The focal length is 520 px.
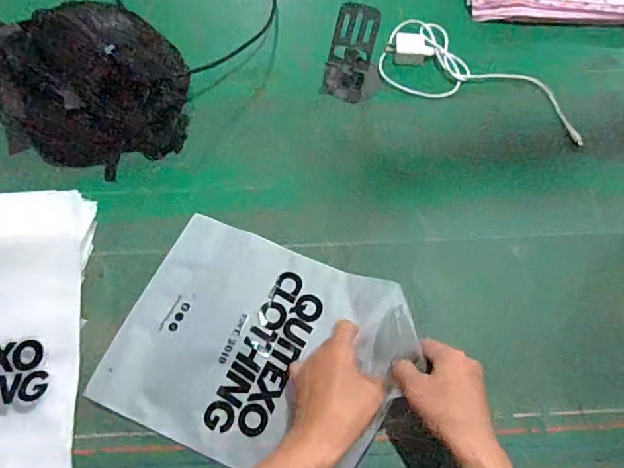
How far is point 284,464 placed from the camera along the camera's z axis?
41.3 centimetres

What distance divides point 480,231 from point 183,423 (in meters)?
0.406

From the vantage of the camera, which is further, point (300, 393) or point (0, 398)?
point (0, 398)

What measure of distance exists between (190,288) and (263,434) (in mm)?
194

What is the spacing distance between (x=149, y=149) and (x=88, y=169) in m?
0.081

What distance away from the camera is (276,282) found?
62.6 centimetres

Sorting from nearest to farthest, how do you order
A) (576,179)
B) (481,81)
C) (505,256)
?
1. (505,256)
2. (576,179)
3. (481,81)

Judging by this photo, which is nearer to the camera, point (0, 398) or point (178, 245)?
point (0, 398)

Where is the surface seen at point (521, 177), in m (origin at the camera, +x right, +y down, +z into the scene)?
(0.280, -0.075, 0.693)

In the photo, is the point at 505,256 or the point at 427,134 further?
the point at 427,134

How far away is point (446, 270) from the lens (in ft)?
2.036

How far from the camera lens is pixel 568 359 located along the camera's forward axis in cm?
55.8

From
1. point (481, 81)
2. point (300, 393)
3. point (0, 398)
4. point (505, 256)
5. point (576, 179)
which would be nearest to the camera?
point (300, 393)

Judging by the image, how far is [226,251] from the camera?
64.6cm

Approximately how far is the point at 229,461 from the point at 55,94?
1.756ft

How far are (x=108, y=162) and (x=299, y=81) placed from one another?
288mm

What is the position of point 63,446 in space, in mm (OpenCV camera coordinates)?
(-245, 211, 515)

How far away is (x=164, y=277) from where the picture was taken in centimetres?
63.1

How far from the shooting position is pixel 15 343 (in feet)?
1.876

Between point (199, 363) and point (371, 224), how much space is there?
0.269 meters

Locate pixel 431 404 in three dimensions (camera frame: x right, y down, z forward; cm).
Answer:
(10.9, 15.5, 46.1)

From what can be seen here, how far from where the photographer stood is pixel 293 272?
632 millimetres

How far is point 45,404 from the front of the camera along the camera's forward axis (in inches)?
21.02
